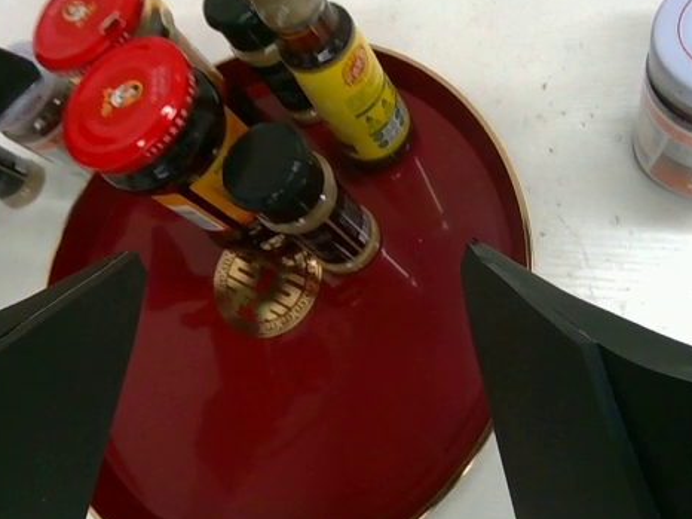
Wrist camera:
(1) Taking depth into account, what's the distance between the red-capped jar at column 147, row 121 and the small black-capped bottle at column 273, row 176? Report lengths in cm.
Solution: Roughly 5.6 cm.
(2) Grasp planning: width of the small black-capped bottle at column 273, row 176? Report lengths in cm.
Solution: Roughly 3.6 cm.
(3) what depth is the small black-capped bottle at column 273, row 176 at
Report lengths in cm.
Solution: Roughly 24.1 cm.
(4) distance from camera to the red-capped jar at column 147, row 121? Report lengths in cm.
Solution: Roughly 23.8 cm.
